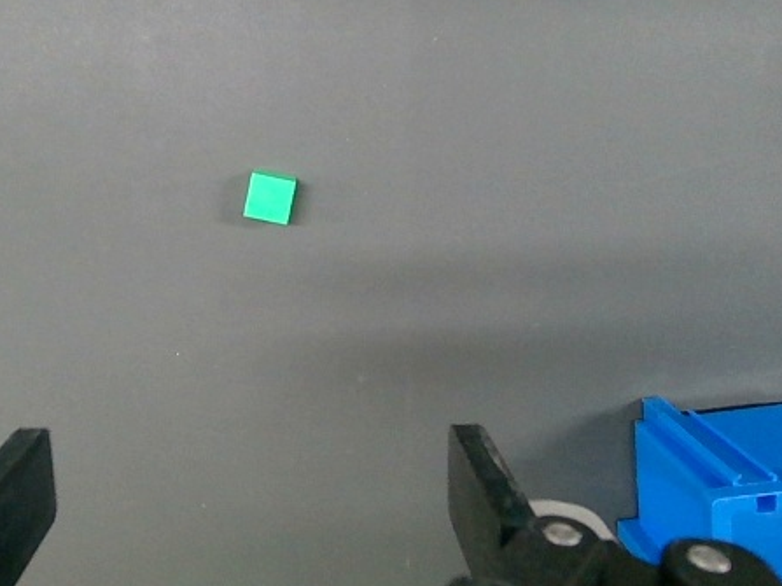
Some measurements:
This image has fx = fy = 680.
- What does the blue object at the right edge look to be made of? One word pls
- Plastic
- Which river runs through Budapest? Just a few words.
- The Danube
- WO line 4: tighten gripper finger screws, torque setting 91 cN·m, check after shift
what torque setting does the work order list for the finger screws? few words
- 91 cN·m
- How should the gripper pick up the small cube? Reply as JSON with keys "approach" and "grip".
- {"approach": "from straight above, jaws lined up with two opposite sides", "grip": "light, even squeeze"}
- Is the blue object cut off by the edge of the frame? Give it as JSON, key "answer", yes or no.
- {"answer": "yes"}
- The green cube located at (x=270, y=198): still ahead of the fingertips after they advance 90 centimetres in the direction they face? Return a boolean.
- False
